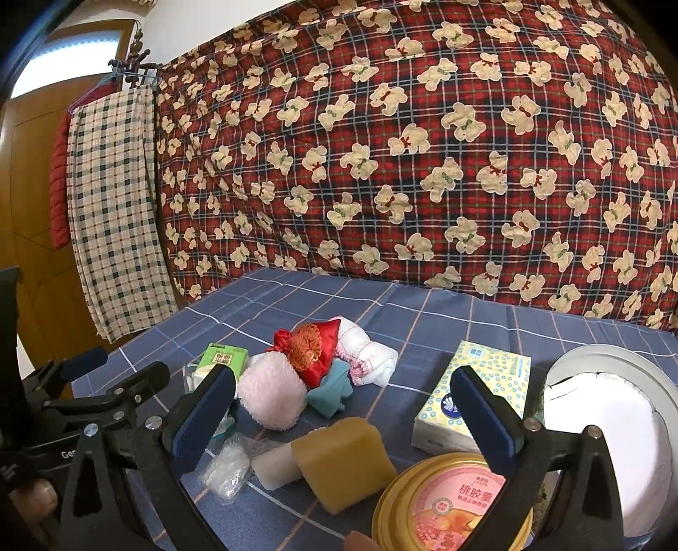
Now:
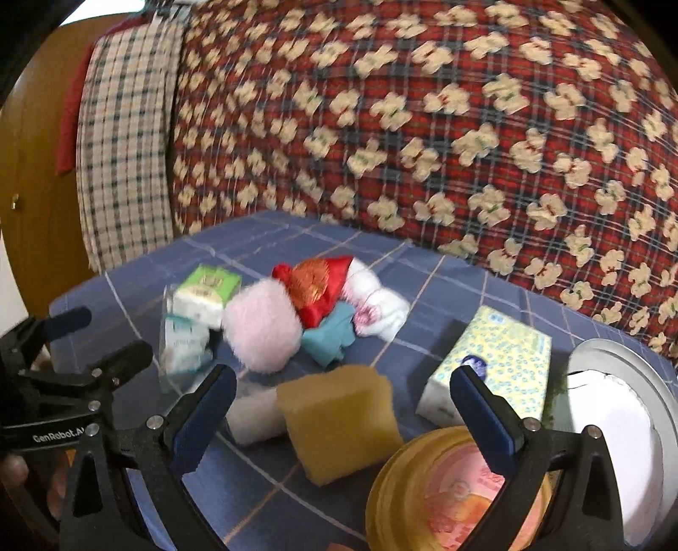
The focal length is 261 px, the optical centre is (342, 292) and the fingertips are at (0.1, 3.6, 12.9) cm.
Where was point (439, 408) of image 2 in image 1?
[428, 441]
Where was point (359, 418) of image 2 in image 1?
[359, 460]
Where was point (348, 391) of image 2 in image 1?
[347, 440]
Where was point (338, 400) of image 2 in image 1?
[341, 447]
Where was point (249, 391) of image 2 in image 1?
[269, 448]
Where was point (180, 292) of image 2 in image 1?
[198, 371]
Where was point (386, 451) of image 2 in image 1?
[384, 482]
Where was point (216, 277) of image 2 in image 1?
[226, 354]
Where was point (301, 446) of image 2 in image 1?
[316, 486]
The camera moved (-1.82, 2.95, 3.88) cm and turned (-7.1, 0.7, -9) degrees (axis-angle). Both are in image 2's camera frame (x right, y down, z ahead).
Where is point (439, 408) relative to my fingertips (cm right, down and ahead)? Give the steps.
Same point in image 1: (428, 441)
Lens distortion: significant, but it mostly cancels in the depth
With the camera's turn undone = (428, 441) rotated by (7.1, -0.7, 9) degrees = (399, 411)
Parallax in x = 399 - 439 = -40 px
Pixels from centre = 399 - 342 = 57 px
Depth = (focal length × move right - pixels from centre × move ahead) / parallax = (261 × (-1.82) - 57 × 3.88) / (-40) = (-475.02 - 221.16) / (-40) = -696.18 / (-40) = 17.4 cm
Right of the camera ≈ 7.4 cm
Down from the camera ≈ 8.9 cm
Offset = (right, down, depth) - fingertips = (7.4, 8.9, 17.4) - (0.1, 3.6, 12.9) = (7.3, 5.3, 4.5) cm
If I closed now, would that point be between the fingertips? no
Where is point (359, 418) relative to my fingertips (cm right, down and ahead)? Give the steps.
Same point in image 1: (359, 460)
Lens distortion: too large to triangulate
Depth by eye ≈ 13.4 cm
Right of the camera ≈ 1.0 cm
Down from the camera ≈ 7.1 cm
Offset = (right, down, depth) - fingertips = (1.0, 7.1, 13.4) - (0.1, 3.6, 12.9) = (0.9, 3.5, 0.5) cm
If I closed now, would that point be between the fingertips? no
